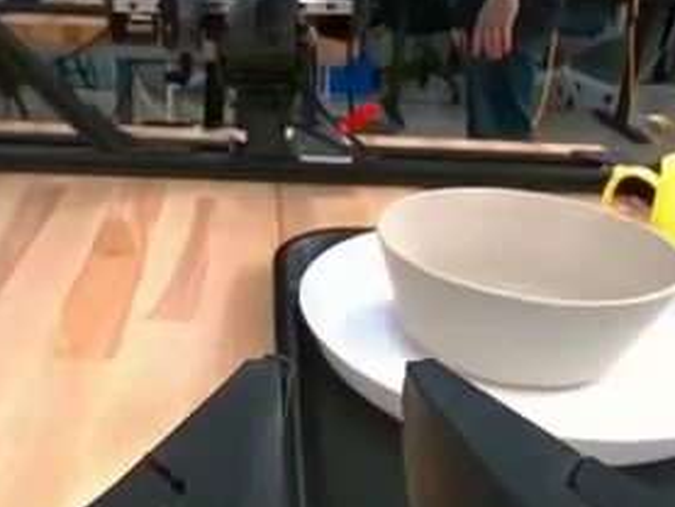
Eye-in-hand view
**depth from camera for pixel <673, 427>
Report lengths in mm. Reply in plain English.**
Looking through the camera, pixel <673, 427> is about 389 millimeters away.

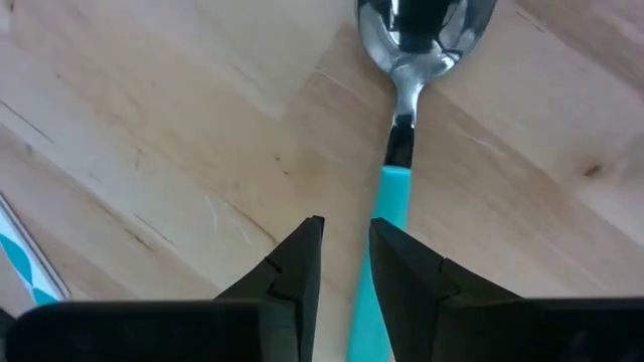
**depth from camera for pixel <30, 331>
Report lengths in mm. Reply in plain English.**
Looking through the camera, pixel <30, 331> is about 33 millimeters away.

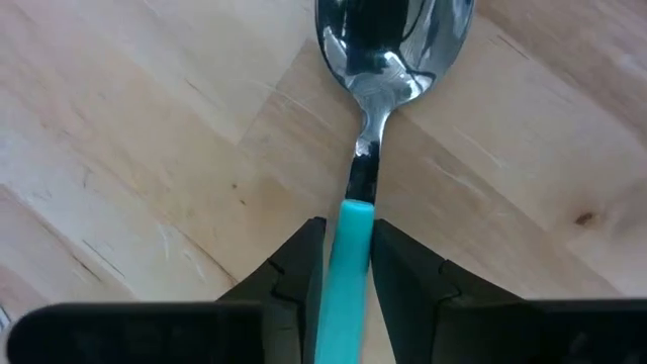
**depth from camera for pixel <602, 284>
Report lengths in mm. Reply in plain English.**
Looking through the camera, pixel <602, 284> is about 101 millimeters away.

